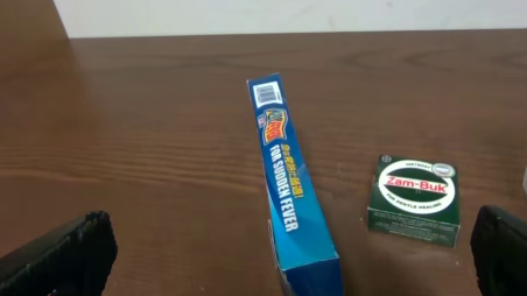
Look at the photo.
Compared with the jaws, the green Zam-Buk box near column 413, row 198 is off to the right.
From the end effector fingertips to the blue box near column 293, row 192 it is 9.2 centimetres.
The along-axis distance from the fingertips to the green Zam-Buk box near column 413, row 198 works out to 14.3 centimetres.
